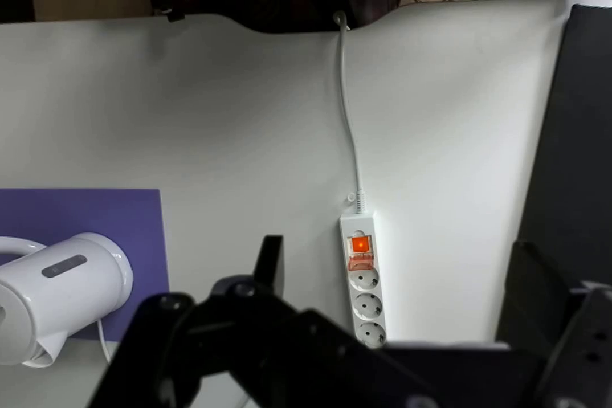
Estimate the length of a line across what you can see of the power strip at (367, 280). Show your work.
Real size ≈ 4.4 cm
Edge pixels: (347, 282), (379, 279)
Size in the image = √((379 − 347)² + (282 − 279)²) = 32 px
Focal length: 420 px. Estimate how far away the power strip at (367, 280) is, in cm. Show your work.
Distance from the camera = focal length × real size / size in the image = 420 × 4.4 / 32 = 57.8 cm
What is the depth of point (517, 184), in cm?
54.5
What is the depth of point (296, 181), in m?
0.596
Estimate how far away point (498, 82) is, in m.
0.526
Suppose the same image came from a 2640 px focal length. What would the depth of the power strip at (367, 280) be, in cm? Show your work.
Distance from the camera = focal length × real size / size in the image = 2640 × 4.4 / 32 = 363.0 cm
